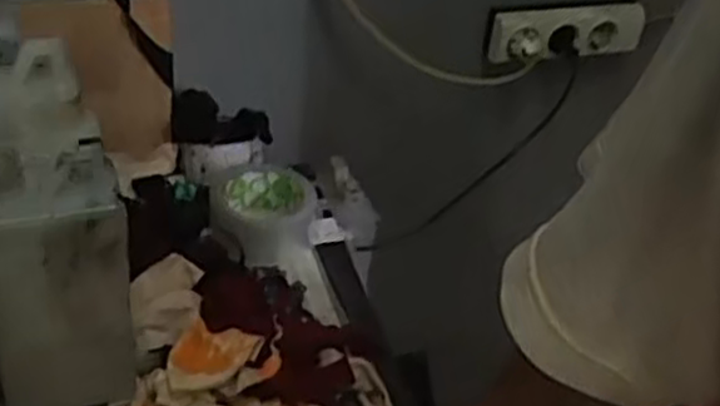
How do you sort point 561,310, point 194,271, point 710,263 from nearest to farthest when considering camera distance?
point 710,263 < point 561,310 < point 194,271

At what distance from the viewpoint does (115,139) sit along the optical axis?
85.6 cm

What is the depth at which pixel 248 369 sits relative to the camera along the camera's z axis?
661 mm

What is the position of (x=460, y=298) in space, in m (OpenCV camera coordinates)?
(0.139, 0.133, 1.273)

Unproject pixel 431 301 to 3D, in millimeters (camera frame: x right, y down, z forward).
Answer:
(98, 135, 1258)

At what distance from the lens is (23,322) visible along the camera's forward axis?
595 mm

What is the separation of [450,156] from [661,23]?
33.6 cm

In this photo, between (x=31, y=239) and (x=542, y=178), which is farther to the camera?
(x=542, y=178)

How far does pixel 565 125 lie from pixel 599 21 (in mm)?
191

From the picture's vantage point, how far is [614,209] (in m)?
0.347

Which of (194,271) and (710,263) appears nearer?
(710,263)

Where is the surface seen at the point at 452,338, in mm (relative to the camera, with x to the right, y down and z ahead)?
(131, 192, 1297)

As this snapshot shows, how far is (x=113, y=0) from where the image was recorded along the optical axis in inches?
31.55

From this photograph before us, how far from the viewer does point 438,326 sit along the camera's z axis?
1281mm

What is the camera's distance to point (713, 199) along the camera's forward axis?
1.002 ft

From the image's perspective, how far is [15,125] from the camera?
608 mm

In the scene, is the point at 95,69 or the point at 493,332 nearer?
the point at 95,69

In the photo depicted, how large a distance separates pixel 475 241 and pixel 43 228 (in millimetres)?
764

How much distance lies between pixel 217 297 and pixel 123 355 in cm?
8.8

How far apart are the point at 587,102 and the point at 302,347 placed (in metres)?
0.668

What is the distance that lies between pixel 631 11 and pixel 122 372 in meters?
0.712

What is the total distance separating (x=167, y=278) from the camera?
73.6cm

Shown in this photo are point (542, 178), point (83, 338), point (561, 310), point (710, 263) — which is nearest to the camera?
point (710, 263)
